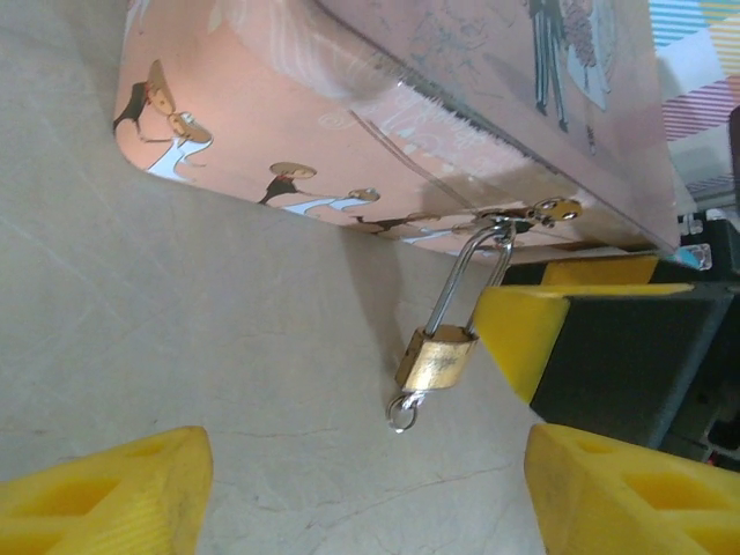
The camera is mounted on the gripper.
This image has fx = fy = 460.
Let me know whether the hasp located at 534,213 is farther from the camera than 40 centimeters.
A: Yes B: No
B
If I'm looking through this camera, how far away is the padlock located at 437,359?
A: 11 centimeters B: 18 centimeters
B
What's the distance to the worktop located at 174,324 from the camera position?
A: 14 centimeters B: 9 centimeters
A
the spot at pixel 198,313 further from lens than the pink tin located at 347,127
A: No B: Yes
B
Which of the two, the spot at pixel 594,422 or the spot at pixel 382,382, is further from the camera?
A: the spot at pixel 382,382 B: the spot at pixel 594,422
A
